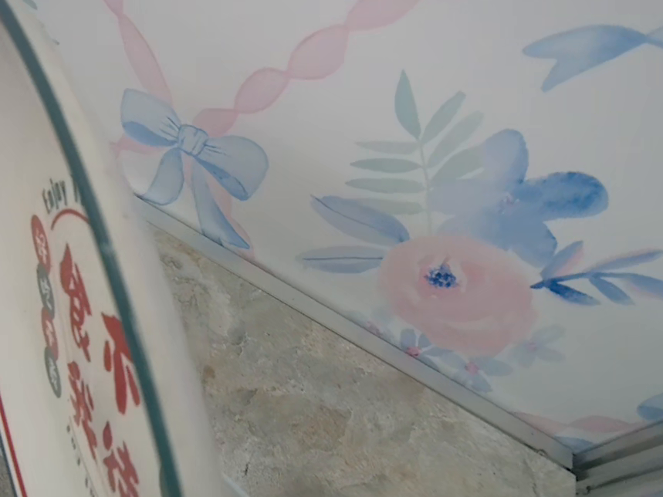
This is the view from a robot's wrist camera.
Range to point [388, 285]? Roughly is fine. The distance between the lens and point [388, 285] is 0.52 meters.
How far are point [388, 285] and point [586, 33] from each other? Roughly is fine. The distance of point [388, 285] from point [586, 33] is about 0.24 meters.
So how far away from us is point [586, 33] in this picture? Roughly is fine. In this image, the depth of point [586, 33] is roughly 0.36 meters.
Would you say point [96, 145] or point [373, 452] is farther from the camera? In terms of distance to the camera, between point [96, 145] and point [373, 452] the larger belongs to point [373, 452].
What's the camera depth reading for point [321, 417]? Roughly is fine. Point [321, 417] has a depth from the camera of 0.45 meters.
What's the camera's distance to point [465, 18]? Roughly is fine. From the lens, point [465, 18] is about 0.36 meters away.
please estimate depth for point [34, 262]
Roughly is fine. The depth at point [34, 262] is 0.15 meters.
